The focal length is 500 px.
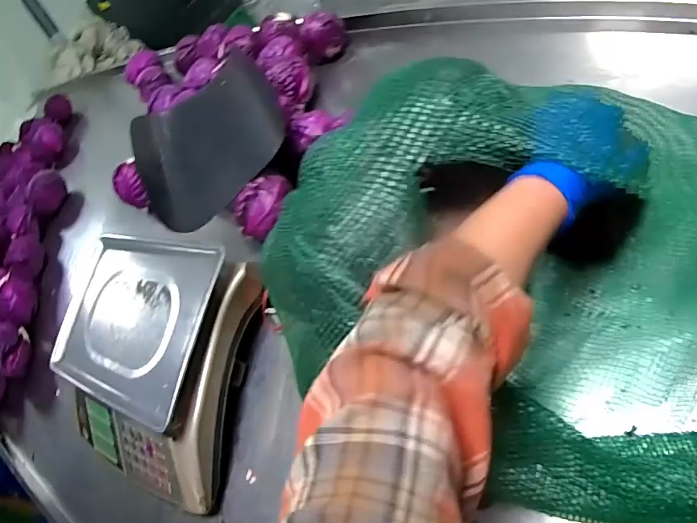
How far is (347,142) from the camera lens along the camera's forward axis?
1.340 ft

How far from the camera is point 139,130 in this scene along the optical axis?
2.534ft

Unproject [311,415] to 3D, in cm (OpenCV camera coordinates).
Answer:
(-2.5, 8.9, 28.0)

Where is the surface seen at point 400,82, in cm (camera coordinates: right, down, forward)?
(4.2, -16.0, 42.5)

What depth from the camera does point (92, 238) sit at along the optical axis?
0.996 metres

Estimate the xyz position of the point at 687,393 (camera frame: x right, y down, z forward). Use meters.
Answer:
(0.310, 0.138, 0.381)

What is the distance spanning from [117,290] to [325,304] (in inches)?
18.25

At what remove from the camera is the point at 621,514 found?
12.18 inches

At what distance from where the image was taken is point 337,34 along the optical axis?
82.9cm

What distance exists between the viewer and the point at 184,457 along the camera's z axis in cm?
54.8

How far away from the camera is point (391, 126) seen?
0.402 meters

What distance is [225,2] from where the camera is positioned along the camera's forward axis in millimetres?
2162

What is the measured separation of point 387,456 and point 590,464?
0.709ft

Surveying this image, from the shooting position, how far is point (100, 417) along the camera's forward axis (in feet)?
2.082
